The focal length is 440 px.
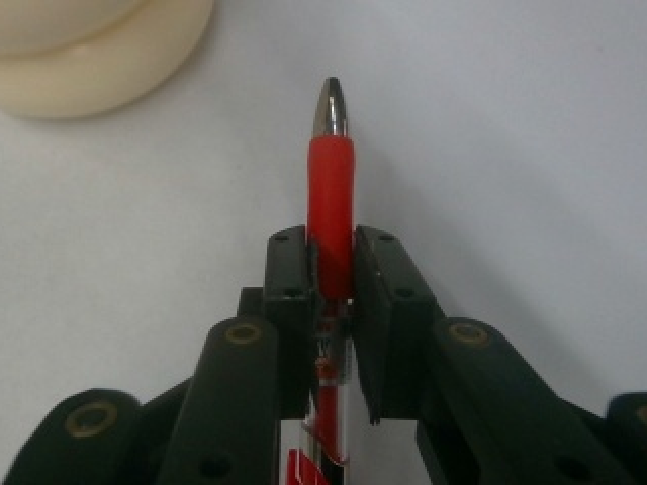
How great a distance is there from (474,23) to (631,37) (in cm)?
5.8

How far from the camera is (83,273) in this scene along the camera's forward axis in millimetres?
134

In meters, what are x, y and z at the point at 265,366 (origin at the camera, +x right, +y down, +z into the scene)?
(-0.008, 0.018, 0.062)

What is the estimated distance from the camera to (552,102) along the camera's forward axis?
0.161m

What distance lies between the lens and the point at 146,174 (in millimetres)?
143

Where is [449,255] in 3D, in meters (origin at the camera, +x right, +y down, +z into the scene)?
(0.040, 0.004, 0.145)

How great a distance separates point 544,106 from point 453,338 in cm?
12.4

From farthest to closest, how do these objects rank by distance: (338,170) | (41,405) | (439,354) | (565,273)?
(565,273)
(41,405)
(338,170)
(439,354)

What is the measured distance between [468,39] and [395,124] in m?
0.045

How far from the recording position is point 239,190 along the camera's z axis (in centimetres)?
14.5

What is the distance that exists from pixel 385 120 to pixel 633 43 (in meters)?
0.098

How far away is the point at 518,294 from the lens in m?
0.144

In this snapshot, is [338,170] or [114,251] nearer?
[338,170]

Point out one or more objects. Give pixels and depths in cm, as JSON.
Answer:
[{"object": "red pen", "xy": [328, 197], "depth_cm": 9.5}]

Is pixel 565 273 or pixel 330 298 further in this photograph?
pixel 565 273

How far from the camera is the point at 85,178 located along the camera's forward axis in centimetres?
14.1

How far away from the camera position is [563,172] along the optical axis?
155mm

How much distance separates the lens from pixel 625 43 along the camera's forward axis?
17.0 cm
